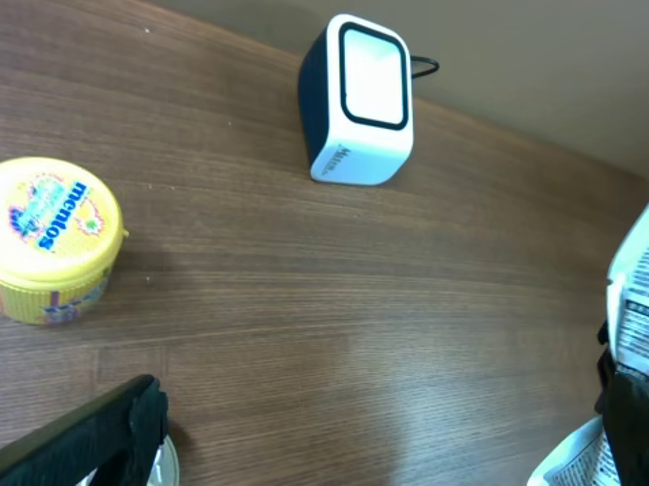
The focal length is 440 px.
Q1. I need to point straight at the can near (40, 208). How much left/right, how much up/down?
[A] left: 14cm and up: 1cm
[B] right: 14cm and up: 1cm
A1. A

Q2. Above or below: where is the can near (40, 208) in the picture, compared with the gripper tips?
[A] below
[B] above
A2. B

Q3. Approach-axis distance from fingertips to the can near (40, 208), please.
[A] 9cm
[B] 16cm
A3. A

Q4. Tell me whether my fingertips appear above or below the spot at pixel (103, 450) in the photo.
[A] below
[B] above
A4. B

